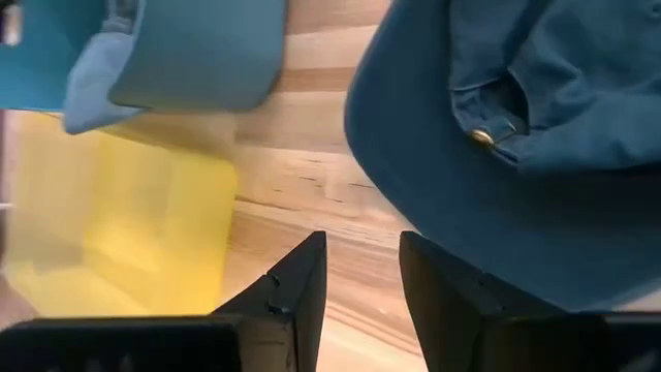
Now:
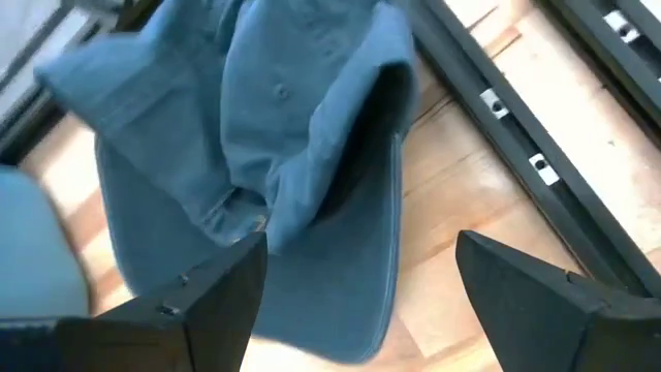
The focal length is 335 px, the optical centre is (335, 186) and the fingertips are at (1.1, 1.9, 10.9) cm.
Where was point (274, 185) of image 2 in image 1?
[571, 107]
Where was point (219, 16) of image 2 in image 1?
out of view
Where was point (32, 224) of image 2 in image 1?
out of view
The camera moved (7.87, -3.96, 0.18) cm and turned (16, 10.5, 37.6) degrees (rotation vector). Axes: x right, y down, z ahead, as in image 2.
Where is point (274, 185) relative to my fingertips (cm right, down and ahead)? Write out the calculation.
In image 1: (571, 107)
Lens distortion: small
Without the rotation = (571, 107) rotated by (-16, -10.5, -37.6) degrees = (427, 109)
Disparity in x = 427 - 274 = 153 px
Pixels from centre = 427 - 335 = 92 px
Depth = (focal length * move right - pixels from centre * move ahead) / disparity = (335 * 7.87 - 92 * 0.18) / 153 = (2636.45 - 16.56) / 153 = 2619.89 / 153 = 17.1 cm
Right of the camera = (x - centre x) * depth / focal length = (274 - 335) * 17.1 / 335 = -3.1 cm
Down from the camera = (y - centre y) * depth / focal length = (185 - 186) * 17.1 / 335 = -0.1 cm
Offset = (right, down, depth) - fingertips = (-3.1, -0.1, 17.1) - (1.1, 1.9, 10.9) = (-4.2, -2.0, 6.2) cm
Between the fingers? no
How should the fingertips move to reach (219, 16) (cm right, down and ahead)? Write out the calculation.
In image 1: out of view, so can't triangulate
Depth: about 19.5 cm
Right of the camera = (x - centre x) * depth / focal length = (219 - 335) * 19.5 / 335 = -6.8 cm
Down from the camera = (y - centre y) * depth / focal length = (16 - 186) * 19.5 / 335 = -9.9 cm
Offset = (right, down, depth) - fingertips = (-6.8, -9.9, 19.5) - (1.1, 1.9, 10.9) = (-7.9, -11.8, 8.6) cm
Between the fingers? no
